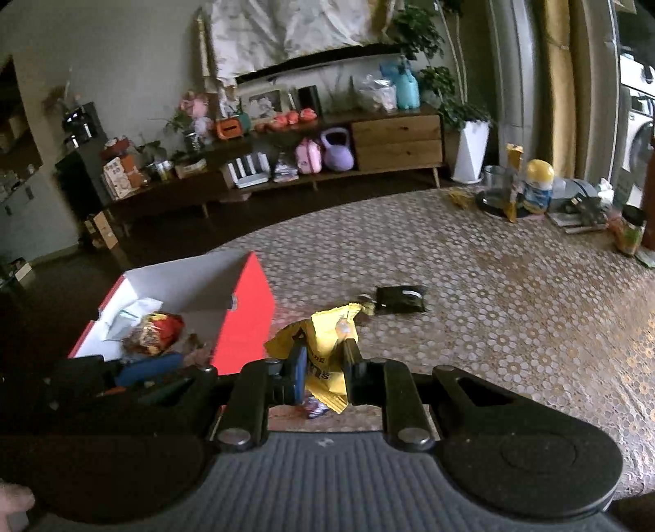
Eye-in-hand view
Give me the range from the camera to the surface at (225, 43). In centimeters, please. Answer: 143
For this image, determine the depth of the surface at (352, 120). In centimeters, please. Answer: 154
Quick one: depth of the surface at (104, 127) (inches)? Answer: 75
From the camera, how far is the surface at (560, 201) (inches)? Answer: 20
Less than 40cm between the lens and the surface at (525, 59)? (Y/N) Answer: N
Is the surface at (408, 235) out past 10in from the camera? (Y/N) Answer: Y
